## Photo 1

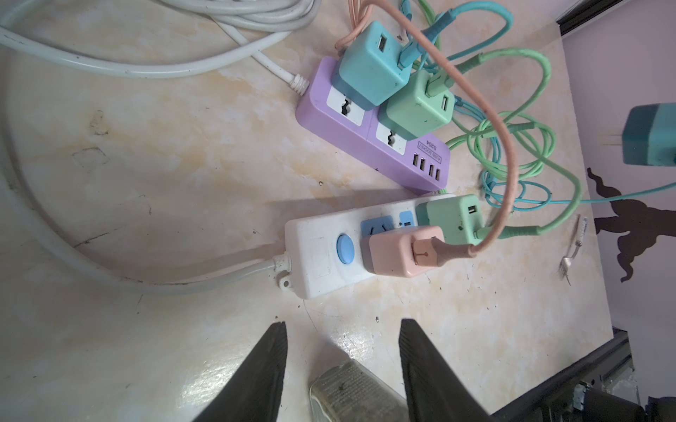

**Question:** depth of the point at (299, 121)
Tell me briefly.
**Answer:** It's 20.0 centimeters away.

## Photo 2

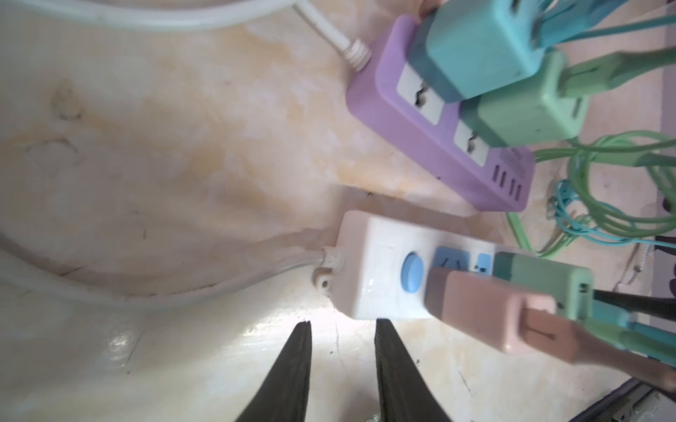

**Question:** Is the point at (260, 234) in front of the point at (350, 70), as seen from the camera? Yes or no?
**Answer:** Yes.

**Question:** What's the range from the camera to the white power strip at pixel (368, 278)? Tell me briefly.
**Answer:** 11.9 centimeters.

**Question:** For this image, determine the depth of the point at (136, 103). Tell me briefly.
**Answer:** Depth: 9.9 centimeters.

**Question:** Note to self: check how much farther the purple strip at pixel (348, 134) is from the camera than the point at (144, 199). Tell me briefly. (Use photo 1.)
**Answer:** 5.1 centimeters behind.

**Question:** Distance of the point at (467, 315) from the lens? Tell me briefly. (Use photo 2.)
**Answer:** I'd say 11.4 centimeters.

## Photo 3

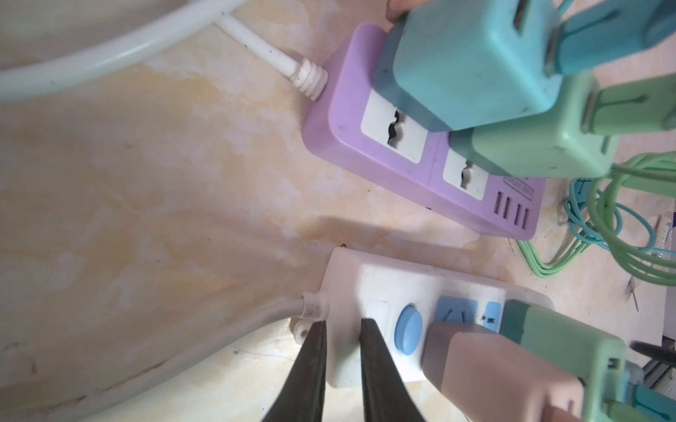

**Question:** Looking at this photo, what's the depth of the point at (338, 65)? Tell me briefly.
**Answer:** It's roughly 9.4 centimeters from the lens.

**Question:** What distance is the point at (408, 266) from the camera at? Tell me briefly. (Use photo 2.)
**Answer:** I'd say 12.9 centimeters.

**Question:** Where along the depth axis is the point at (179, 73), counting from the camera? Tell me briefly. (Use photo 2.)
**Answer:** I'd estimate 10.6 centimeters.

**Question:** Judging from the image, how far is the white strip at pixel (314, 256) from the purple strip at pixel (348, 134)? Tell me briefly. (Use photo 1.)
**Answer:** My estimate is 9.6 centimeters.

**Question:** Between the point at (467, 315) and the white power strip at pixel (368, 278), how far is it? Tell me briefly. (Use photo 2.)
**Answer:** Close to 5.0 centimeters.

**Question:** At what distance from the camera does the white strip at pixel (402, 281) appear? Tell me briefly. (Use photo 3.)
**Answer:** It's roughly 10.8 centimeters from the lens.

